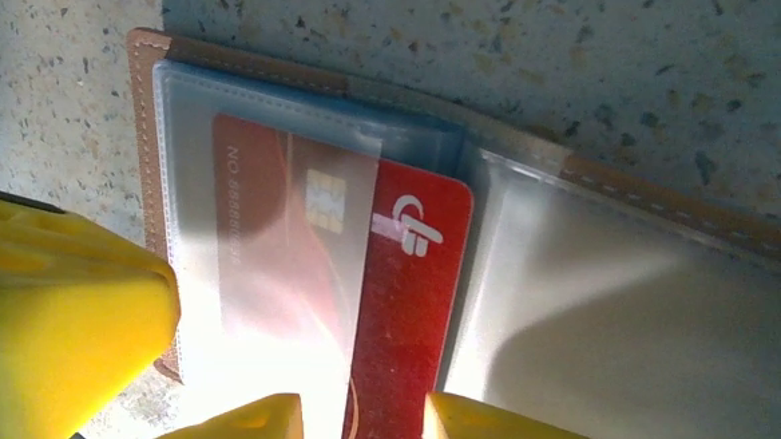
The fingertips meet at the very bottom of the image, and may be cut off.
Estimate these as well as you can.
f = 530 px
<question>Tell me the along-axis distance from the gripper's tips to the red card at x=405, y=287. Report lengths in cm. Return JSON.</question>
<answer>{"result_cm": 1.0}</answer>
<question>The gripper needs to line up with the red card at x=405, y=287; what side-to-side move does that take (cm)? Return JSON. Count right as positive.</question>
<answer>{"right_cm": 0.7}</answer>
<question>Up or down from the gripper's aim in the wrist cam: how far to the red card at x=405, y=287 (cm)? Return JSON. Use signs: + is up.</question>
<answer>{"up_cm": 2.2}</answer>
